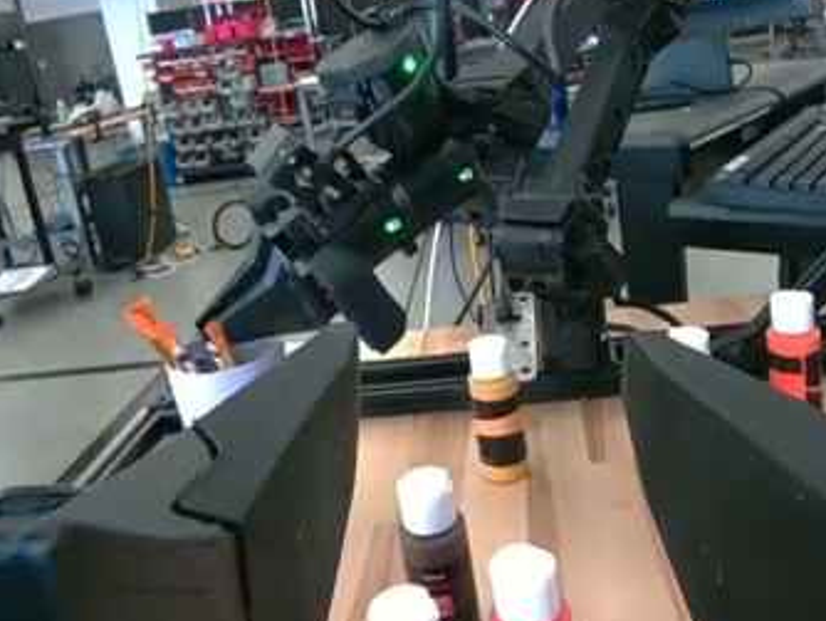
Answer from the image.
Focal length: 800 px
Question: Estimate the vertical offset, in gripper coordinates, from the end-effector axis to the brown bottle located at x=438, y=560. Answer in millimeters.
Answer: The up/down offset of the brown bottle located at x=438, y=560 from the tool axis, in the tool frame, is 227 millimeters down.

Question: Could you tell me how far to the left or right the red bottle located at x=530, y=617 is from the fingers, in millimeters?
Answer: It comes to 32 millimeters right.

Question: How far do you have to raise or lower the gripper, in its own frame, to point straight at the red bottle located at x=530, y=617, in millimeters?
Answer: The gripper's vertical error to the red bottle located at x=530, y=617, expressed in its own frame, is 196 millimeters down.

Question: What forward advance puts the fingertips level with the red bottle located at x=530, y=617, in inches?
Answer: 5.6 inches along the approach axis.

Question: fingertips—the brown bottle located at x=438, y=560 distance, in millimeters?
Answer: Around 306 millimeters to the brown bottle located at x=438, y=560.

